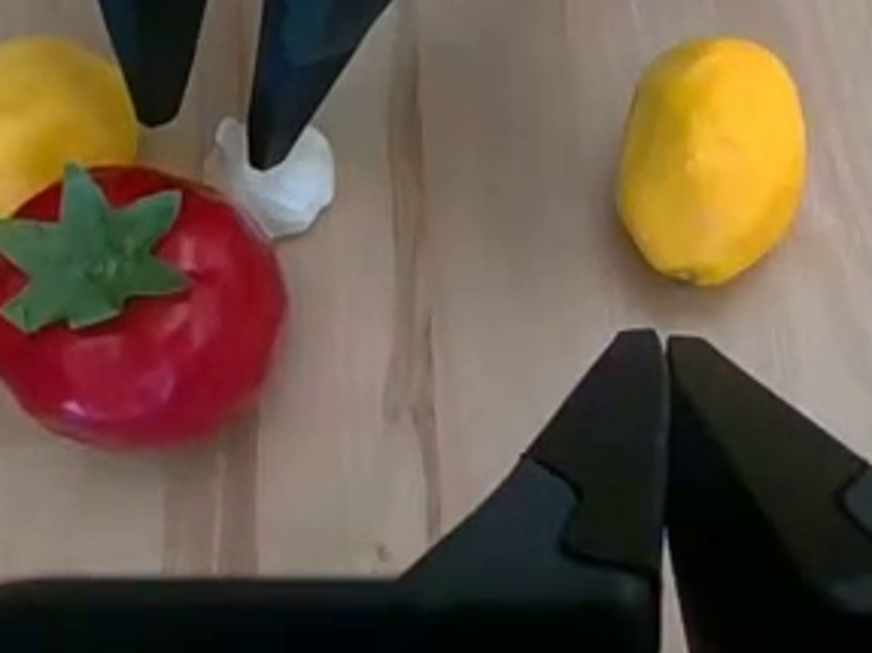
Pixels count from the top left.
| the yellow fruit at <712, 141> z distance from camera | 24 cm. |
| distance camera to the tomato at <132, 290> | 21 cm. |
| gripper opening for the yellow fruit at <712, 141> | 5 cm. |
